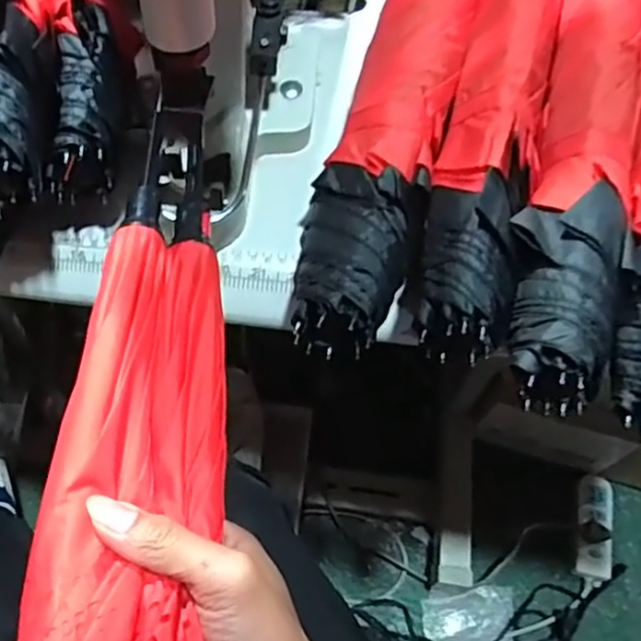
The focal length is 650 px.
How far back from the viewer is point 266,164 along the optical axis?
0.488 m

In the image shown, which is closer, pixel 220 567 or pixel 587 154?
pixel 220 567

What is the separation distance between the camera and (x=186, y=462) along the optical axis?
297mm

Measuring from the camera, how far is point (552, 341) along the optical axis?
0.375 metres

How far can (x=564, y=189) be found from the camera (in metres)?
0.423

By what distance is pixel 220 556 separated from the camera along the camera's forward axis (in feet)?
0.841

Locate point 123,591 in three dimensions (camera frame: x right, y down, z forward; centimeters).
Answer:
(-8.2, 11.2, 24.9)

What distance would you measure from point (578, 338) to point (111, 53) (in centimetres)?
32.6

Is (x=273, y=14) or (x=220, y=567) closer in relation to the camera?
(x=220, y=567)

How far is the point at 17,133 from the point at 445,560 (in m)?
0.872

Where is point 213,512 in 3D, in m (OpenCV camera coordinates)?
(-0.051, 0.089, 0.289)

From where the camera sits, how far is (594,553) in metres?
1.068

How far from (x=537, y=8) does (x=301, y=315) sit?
27.6 cm

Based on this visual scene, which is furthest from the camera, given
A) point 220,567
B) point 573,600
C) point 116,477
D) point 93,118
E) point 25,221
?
point 573,600

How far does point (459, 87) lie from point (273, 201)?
145mm

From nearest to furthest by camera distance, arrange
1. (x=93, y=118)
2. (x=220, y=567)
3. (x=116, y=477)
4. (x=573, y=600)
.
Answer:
1. (x=220, y=567)
2. (x=116, y=477)
3. (x=93, y=118)
4. (x=573, y=600)

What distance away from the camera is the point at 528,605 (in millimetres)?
1035

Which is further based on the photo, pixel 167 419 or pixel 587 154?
pixel 587 154

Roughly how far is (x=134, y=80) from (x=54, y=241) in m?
0.120

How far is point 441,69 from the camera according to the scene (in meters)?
0.476

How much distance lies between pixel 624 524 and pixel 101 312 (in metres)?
1.030

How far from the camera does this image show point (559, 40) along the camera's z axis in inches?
20.61

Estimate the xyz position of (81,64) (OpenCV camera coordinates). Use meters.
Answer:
(-0.151, -0.158, 0.405)
